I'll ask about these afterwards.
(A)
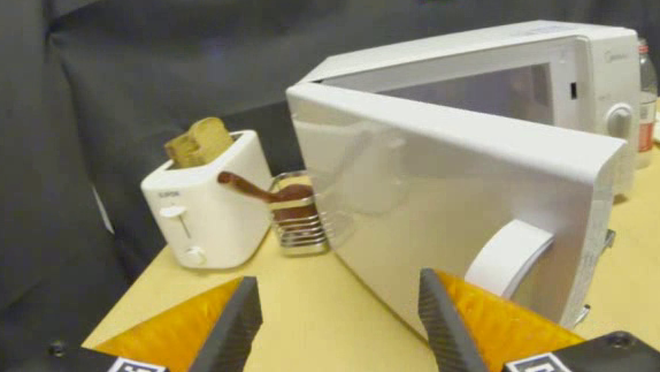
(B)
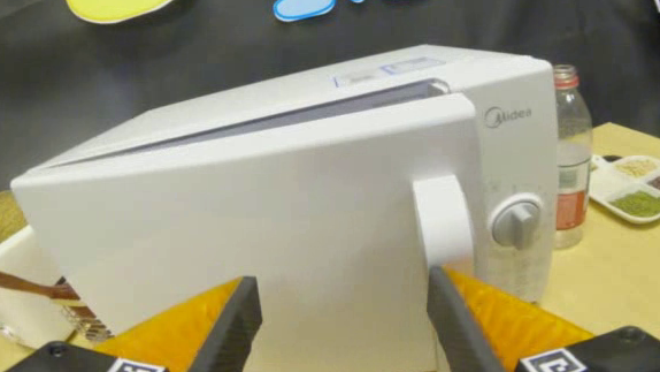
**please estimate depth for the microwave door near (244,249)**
The depth is 8.1in.

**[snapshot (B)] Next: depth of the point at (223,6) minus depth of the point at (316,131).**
16.5in behind.

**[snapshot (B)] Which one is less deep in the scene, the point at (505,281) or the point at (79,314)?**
The point at (505,281), by the look of it.

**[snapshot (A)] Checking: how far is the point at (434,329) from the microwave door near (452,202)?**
I'd say 3.8in.

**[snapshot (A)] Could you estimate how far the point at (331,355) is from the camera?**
It's roughly 14.5in from the lens.

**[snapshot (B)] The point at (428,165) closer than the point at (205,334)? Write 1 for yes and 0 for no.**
0

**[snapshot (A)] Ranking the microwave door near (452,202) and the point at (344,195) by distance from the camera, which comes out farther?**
Farther: the point at (344,195)

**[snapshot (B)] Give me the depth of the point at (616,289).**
Close to 11.9in.

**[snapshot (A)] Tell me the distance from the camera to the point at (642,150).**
Its depth is about 18.5in.

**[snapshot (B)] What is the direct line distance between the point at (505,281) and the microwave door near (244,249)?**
I get 9.1in.

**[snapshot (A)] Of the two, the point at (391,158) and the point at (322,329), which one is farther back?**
The point at (322,329) is more distant.

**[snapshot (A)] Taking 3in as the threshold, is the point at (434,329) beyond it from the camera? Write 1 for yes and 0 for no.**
1

